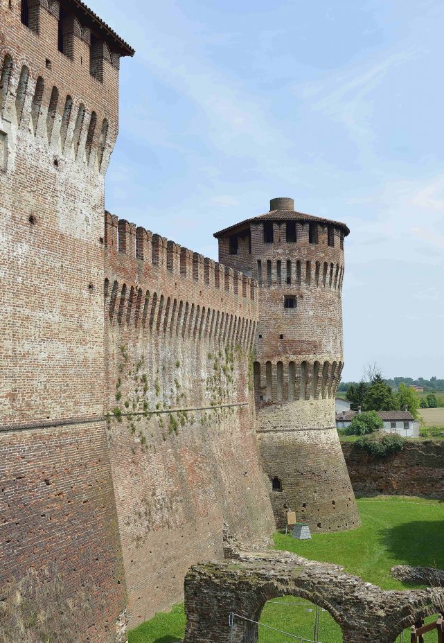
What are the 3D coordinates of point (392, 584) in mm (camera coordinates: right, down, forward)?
(5623, 8675, 20318)

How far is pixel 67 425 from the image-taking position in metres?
13.5

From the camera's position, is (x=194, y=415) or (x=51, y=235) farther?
(x=194, y=415)

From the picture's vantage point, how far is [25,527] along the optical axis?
38.0 feet

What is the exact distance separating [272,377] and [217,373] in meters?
4.77

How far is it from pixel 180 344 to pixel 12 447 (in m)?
11.0

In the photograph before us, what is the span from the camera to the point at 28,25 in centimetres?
1338

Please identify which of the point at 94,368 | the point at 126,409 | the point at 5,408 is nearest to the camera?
the point at 5,408

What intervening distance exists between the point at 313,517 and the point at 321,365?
7.02 m

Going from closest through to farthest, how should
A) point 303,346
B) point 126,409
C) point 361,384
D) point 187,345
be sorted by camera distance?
1. point 126,409
2. point 187,345
3. point 303,346
4. point 361,384

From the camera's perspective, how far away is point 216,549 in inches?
847

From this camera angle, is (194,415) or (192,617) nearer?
(192,617)

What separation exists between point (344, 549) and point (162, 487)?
9923 mm

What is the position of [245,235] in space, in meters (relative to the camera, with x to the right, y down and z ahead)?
(1.16, -4.26, 30.76)

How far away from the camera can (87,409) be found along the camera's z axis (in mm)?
14288

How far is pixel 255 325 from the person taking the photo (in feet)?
96.7

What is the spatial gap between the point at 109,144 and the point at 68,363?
5.67m

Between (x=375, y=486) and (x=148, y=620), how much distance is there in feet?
81.7

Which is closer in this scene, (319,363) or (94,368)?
(94,368)

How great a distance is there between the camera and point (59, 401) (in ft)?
43.7

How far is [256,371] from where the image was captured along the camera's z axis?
2968 cm

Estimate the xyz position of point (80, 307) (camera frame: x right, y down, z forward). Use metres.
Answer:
(-3.26, -0.31, 14.32)

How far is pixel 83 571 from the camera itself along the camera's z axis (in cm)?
1275
